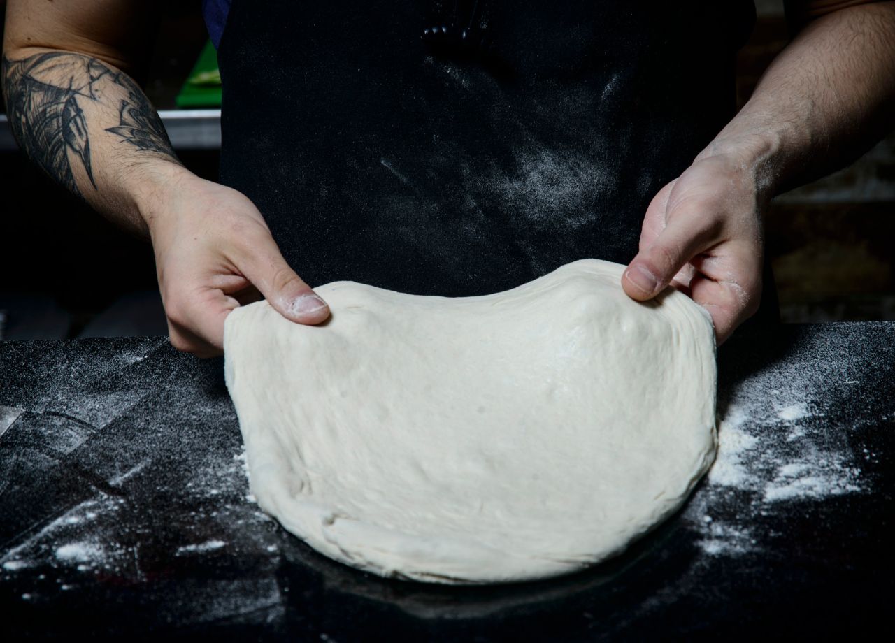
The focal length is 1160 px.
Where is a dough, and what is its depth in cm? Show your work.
Location: (475, 424)
Edge pixels: (242, 435), (712, 413)
Size in pixels = sqrt((712 - 242)^2 + (435 - 413)^2) = 471 px
True size: about 29.0 cm
Depth = focal length * true size / size in pixels = 1160 * 29.0 / 471 = 71.4 cm
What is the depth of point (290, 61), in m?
0.841
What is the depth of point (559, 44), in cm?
81.8
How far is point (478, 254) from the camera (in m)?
0.850
